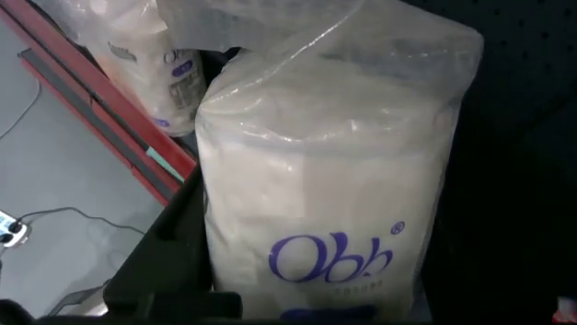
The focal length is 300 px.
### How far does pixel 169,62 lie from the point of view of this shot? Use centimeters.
27.4

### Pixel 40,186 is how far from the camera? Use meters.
1.378

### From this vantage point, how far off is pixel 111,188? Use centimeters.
134.2

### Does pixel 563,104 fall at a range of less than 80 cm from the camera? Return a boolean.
true

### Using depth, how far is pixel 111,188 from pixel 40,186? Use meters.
0.347

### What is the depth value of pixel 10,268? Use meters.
1.257

